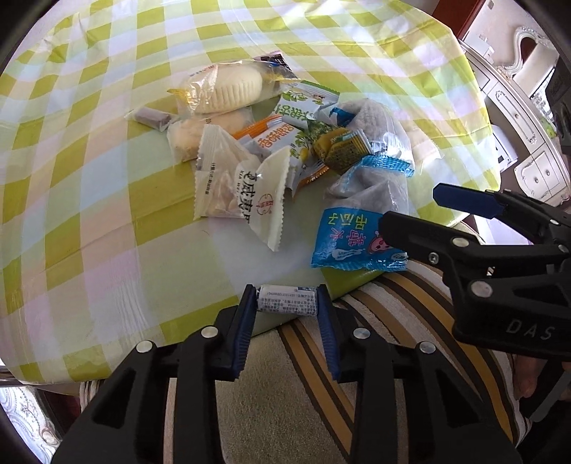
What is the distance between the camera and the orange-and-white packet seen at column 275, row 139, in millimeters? 139 mm
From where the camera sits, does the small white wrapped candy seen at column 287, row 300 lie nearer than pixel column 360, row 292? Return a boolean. True
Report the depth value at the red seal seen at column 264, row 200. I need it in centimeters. 11.9 cm
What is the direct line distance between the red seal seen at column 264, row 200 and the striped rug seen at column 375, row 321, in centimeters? 9.6 cm
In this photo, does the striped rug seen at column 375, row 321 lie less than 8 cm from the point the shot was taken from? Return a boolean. False
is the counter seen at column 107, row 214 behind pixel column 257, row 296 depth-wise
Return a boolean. True
